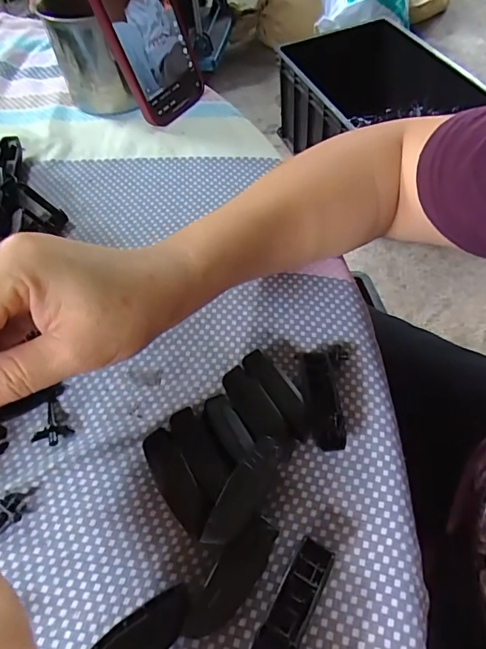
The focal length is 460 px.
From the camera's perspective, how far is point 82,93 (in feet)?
1.394

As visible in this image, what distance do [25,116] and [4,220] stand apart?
172 mm

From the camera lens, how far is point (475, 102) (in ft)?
4.741

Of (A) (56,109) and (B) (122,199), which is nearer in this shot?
(B) (122,199)

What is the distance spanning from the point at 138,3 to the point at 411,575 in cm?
44.1

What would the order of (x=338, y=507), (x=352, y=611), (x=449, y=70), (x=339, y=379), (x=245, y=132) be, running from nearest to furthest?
1. (x=352, y=611)
2. (x=338, y=507)
3. (x=339, y=379)
4. (x=245, y=132)
5. (x=449, y=70)

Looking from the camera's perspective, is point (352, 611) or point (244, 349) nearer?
point (352, 611)

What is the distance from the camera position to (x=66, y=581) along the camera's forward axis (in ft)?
0.749

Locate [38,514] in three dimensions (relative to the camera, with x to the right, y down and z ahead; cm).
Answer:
(-10.5, 9.6, 24.6)

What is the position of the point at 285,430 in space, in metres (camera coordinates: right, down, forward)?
(0.023, 0.056, 0.249)

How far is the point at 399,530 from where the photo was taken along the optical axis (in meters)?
0.230

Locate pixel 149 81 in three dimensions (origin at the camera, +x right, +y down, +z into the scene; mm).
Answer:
(-83, -215, 396)

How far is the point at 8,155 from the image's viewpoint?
1.316ft

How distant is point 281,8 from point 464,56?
0.848 m

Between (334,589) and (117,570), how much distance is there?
102mm

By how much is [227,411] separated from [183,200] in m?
0.188

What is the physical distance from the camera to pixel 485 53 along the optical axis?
78.13 inches

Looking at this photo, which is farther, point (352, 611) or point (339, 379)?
point (339, 379)

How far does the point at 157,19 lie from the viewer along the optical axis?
1.267 ft

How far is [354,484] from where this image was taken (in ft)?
0.795

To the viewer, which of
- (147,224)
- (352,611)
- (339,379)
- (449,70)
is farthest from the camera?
(449,70)

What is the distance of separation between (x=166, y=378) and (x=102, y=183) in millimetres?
193

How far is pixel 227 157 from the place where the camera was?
1.277 feet
